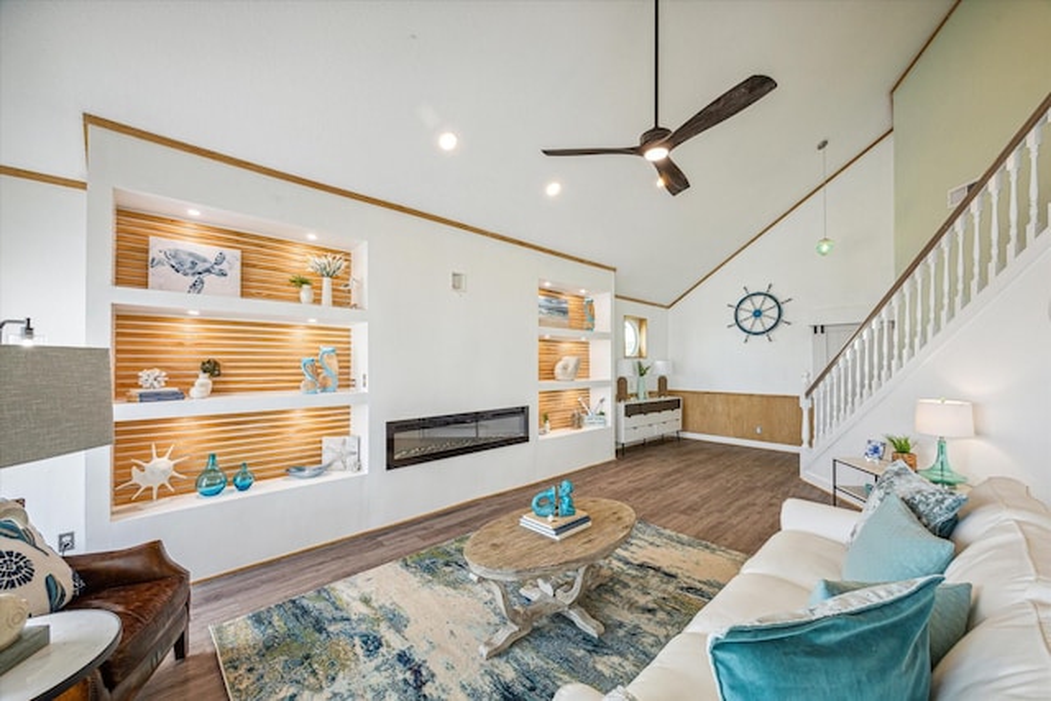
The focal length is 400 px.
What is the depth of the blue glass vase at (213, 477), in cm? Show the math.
Edges: (211, 452), (211, 497)
True size: about 31.4 cm
Size in the image = 497 - 452 = 45 px
Distance from the camera = focal length * true size / size in the image = 400 * 31.4 / 45 = 279.1 cm
